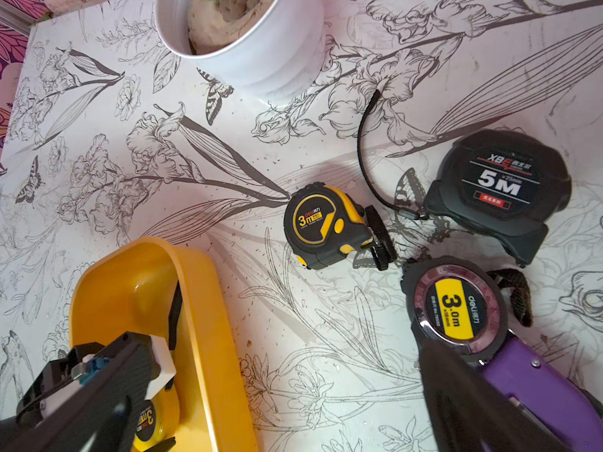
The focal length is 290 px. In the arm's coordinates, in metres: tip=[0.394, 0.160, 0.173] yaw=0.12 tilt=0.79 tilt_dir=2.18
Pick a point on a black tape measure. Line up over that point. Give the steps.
Black tape measure: at (330, 227)
Going straight down, the gripper lands at: (369, 302)
Gap right in the picture ~ -0.020 m
Gap up in the picture ~ 0.054 m
Picture right, in the arm's axes = (cos(yaw), sin(yaw)) = (cos(0.12), sin(0.12)) = (0.993, 0.120)
Picture up, in the arm's axes = (-sin(yaw), cos(yaw)) = (-0.120, 0.993)
Move = gap right * picture right + gap up * picture up = -0.020 * (0.993, 0.120) + 0.054 * (-0.120, 0.993) = (-0.026, 0.051) m
Target = tip + move = (0.394, 0.160) + (-0.026, 0.051) = (0.368, 0.211) m
Distance to move = sqrt((-0.026)**2 + 0.051**2) = 0.057 m
Lined up to begin with (within 0.02 m)? 0.057 >= 0.02, so no
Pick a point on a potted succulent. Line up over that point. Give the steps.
Potted succulent: at (239, 4)
Going straight down, the gripper lands at: (369, 302)
Gap right in the picture ~ -0.064 m
Gap up in the picture ~ 0.202 m
Picture right, in the arm's axes = (cos(yaw), sin(yaw)) = (cos(0.12), sin(0.12)) = (0.993, 0.120)
Picture up, in the arm's axes = (-sin(yaw), cos(yaw)) = (-0.120, 0.993)
Move = gap right * picture right + gap up * picture up = -0.064 * (0.993, 0.120) + 0.202 * (-0.120, 0.993) = (-0.088, 0.193) m
Target = tip + move = (0.394, 0.160) + (-0.088, 0.193) = (0.306, 0.353) m
Distance to move = sqrt((-0.088)**2 + 0.193**2) = 0.212 m
Lined up to begin with (within 0.02 m)? 0.212 >= 0.02, so no
